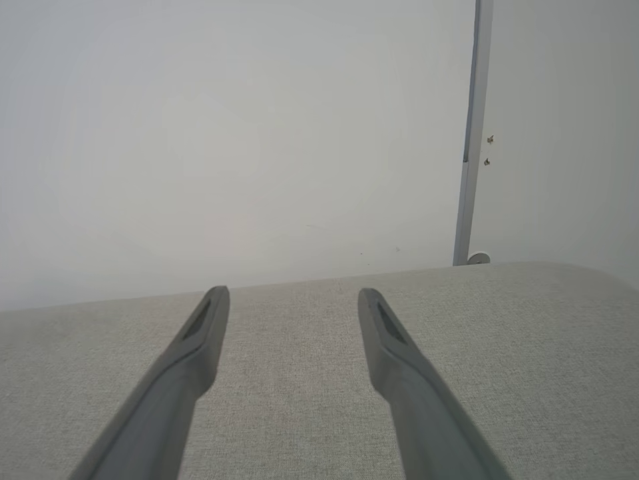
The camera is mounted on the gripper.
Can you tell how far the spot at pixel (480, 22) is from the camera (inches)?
~18.8 inches
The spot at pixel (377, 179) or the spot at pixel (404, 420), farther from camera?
the spot at pixel (377, 179)
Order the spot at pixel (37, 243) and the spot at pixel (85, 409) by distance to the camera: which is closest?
the spot at pixel (85, 409)
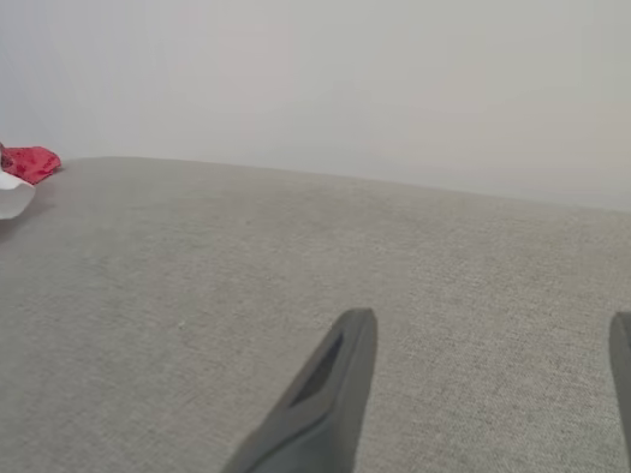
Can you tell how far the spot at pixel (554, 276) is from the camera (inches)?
~9.6 inches
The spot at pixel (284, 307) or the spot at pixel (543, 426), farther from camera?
the spot at pixel (284, 307)
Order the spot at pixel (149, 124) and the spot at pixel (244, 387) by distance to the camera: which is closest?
the spot at pixel (244, 387)
